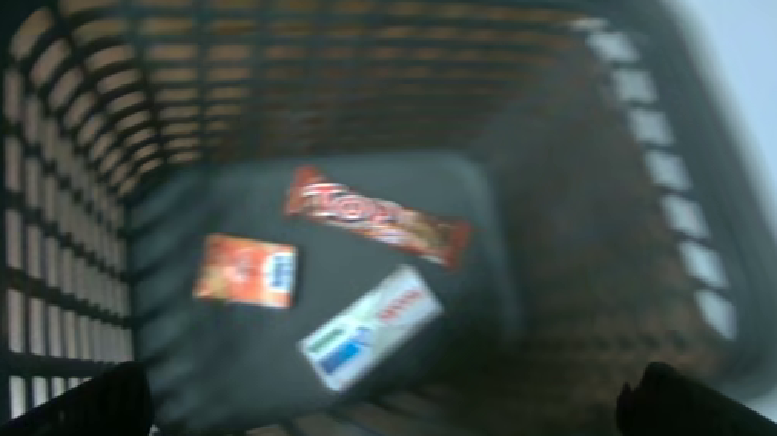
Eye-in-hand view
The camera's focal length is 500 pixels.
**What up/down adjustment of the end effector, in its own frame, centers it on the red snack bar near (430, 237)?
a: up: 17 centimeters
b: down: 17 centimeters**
b: down: 17 centimeters

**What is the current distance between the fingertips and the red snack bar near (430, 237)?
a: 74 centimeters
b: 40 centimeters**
b: 40 centimeters

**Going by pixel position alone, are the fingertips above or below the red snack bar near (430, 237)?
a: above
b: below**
b: below

